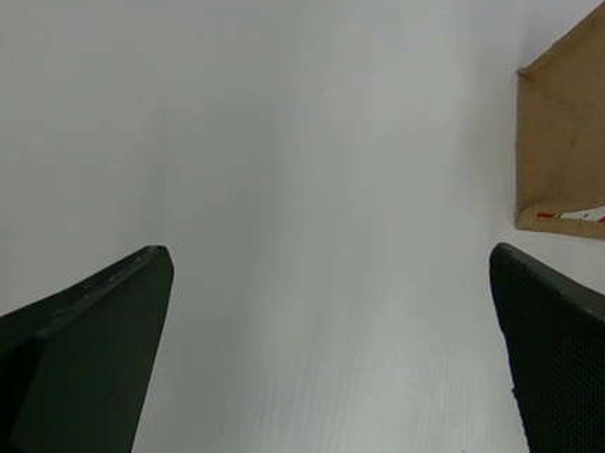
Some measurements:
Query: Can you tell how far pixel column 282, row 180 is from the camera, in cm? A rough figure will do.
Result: Close to 41 cm.
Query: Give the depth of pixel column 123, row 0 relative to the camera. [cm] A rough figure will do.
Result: 42 cm, roughly.
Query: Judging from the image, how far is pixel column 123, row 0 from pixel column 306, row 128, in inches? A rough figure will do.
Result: 7 in or so.
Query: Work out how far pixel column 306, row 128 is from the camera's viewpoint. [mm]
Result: Pixel column 306, row 128 sits about 418 mm away.
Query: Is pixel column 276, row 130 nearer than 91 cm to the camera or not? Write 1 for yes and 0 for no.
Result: 1
